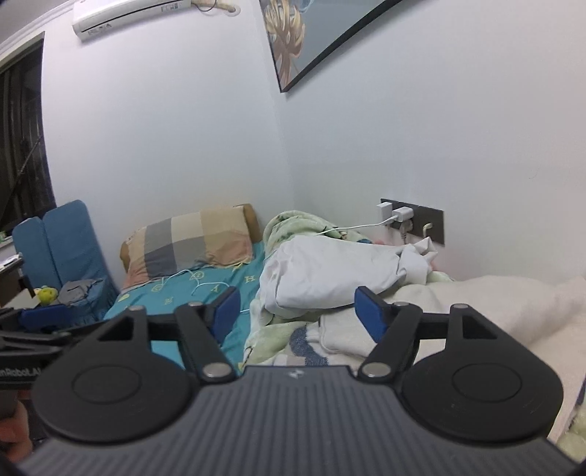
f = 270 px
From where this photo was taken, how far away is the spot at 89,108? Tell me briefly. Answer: 1.23 meters.
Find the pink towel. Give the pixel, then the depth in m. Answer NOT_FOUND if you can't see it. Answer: NOT_FOUND
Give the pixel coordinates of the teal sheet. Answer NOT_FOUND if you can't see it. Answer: 183,293
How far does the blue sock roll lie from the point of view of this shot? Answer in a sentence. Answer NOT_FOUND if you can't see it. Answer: NOT_FOUND
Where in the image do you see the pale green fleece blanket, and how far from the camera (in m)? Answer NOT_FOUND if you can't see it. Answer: 293,227, 0.80 meters
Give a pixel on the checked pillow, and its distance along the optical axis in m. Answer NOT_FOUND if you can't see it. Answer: 190,245, 1.30 meters
